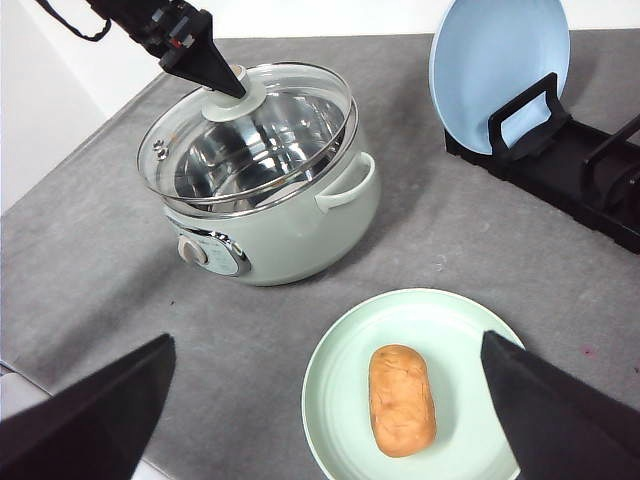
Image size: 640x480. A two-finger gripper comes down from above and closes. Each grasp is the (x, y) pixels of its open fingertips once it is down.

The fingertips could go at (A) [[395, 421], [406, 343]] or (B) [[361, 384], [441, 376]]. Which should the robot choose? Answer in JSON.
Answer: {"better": "B", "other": "finger_hits_object"}

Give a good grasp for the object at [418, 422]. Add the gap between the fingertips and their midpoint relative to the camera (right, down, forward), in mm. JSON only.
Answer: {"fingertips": [[360, 407], [446, 397]], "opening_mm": 73, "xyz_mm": [62, 139, 383]}

